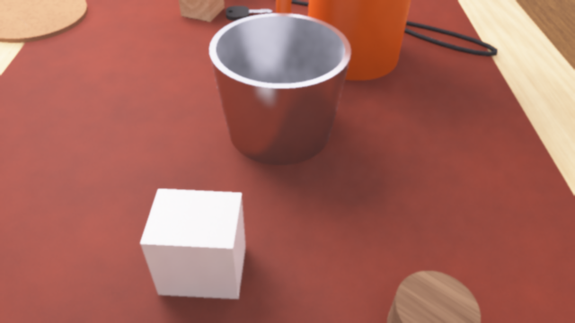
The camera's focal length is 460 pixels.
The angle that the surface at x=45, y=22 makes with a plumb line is 90°.
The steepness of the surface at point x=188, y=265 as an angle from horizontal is 90°.
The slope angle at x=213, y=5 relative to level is 89°.
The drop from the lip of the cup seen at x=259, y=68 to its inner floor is 5.4 cm.
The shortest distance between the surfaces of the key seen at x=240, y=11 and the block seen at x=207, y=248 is 23.8 cm.
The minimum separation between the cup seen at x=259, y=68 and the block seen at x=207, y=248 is 5.6 cm.
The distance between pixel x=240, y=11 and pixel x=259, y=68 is 13.2 cm.
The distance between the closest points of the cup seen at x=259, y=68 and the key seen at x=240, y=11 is 11.7 cm.
